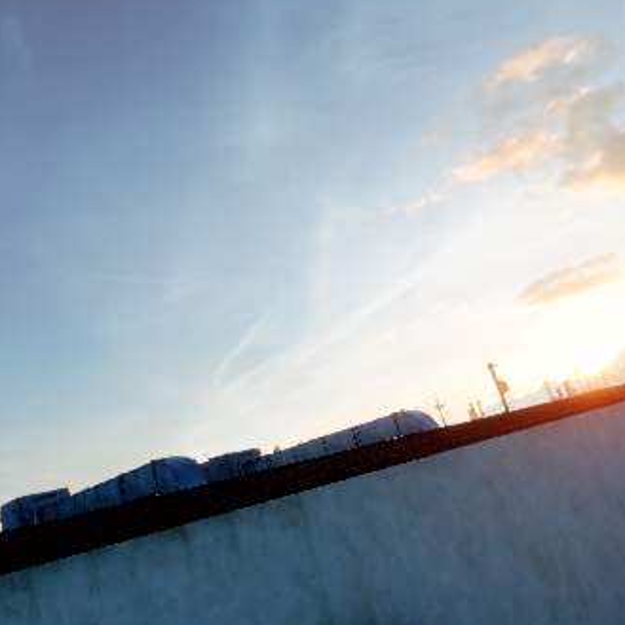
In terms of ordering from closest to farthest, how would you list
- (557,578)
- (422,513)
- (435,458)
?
(422,513) → (435,458) → (557,578)

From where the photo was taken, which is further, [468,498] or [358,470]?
[468,498]

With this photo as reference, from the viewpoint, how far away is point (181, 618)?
4.62 metres

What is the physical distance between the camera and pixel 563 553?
8.08m

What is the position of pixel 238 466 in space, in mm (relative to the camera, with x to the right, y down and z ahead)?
(-1930, 3799, 14924)

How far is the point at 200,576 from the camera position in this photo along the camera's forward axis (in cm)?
483

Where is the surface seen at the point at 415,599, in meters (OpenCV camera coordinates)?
(0.93, 2.80, 6.22)

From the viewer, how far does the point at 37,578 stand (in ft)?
13.3

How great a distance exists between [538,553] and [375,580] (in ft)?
9.02

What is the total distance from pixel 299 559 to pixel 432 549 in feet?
5.81

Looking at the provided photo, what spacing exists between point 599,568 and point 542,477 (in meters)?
1.32

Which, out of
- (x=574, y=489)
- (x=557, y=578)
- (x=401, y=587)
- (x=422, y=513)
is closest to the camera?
(x=401, y=587)

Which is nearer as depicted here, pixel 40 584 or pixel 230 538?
pixel 40 584

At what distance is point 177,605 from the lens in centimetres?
463

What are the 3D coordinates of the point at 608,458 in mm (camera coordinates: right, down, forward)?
(4275, 2174, 9741)

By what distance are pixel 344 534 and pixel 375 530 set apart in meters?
0.41

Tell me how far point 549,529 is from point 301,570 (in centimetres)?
401

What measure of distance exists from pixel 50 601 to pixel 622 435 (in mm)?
9039

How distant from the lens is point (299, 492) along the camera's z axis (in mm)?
5772

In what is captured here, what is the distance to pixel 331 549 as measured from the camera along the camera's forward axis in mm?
5778

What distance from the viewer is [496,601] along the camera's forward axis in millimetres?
6971

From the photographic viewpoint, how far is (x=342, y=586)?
5.71 meters

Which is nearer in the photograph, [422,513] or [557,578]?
[422,513]
